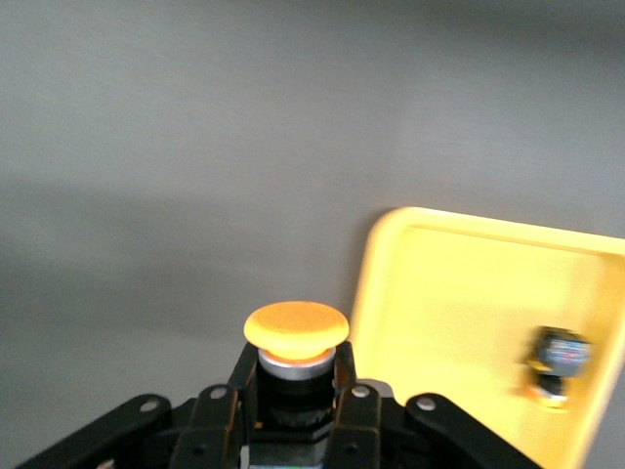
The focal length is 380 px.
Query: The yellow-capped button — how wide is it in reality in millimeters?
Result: 38
